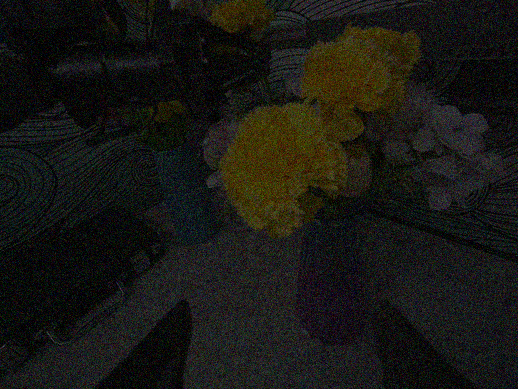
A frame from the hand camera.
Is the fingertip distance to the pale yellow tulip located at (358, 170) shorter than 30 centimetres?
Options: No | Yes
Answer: Yes
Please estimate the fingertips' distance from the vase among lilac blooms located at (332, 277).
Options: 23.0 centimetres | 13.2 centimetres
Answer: 23.0 centimetres
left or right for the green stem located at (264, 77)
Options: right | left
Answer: left
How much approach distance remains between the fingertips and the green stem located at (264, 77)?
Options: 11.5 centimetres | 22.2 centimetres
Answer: 22.2 centimetres
